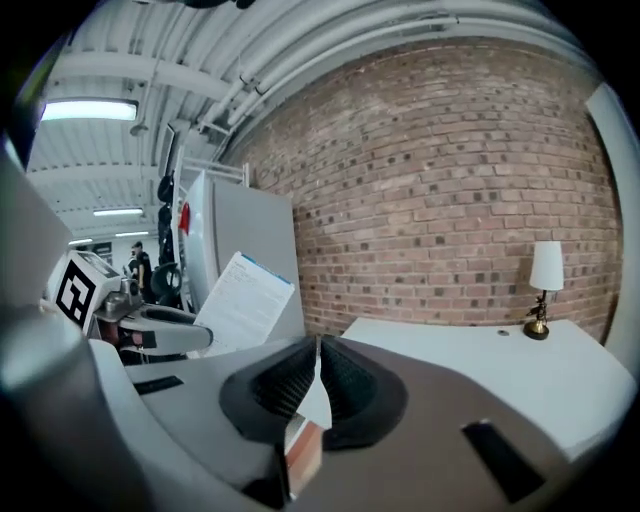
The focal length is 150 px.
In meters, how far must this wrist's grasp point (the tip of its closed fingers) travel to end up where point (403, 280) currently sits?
0.735

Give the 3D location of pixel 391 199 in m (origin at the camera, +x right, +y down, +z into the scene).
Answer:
(0.356, -0.296, 0.687)

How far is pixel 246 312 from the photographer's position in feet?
0.566

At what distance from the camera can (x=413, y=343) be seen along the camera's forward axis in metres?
0.606

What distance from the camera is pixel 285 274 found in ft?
2.938

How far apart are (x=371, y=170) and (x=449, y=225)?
1.565 ft

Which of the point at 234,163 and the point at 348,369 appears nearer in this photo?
the point at 348,369

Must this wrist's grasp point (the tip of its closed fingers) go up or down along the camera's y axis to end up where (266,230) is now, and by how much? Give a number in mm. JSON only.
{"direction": "up", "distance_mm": 204}

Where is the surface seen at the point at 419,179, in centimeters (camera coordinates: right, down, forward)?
(47.4, -37.8, 59.7)

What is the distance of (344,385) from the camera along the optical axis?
7.3 cm

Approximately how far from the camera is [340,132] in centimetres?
76.9

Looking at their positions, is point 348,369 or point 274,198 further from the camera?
point 274,198

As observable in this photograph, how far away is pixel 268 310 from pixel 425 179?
2.695ft

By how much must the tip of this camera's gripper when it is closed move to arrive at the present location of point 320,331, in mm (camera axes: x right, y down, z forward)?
(6, 488, 942)

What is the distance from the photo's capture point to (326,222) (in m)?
0.908

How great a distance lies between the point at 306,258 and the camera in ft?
3.382

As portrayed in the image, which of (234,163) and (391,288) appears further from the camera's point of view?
(234,163)

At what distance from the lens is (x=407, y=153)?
60.2 centimetres

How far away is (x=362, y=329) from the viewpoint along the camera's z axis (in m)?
0.782

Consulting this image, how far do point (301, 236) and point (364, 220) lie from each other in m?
0.450

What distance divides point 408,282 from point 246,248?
81.3 centimetres

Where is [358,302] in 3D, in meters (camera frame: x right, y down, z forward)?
(0.224, 0.261, 0.855)

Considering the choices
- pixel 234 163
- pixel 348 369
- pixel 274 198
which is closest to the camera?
pixel 348 369

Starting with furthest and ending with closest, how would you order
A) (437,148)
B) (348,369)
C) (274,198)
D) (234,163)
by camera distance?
(234,163) → (274,198) → (437,148) → (348,369)

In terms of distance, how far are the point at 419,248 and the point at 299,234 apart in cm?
74.5

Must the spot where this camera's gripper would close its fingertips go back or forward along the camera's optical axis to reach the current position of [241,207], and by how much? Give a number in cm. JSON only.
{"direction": "forward", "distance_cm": 54.5}

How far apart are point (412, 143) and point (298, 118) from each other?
0.880 meters
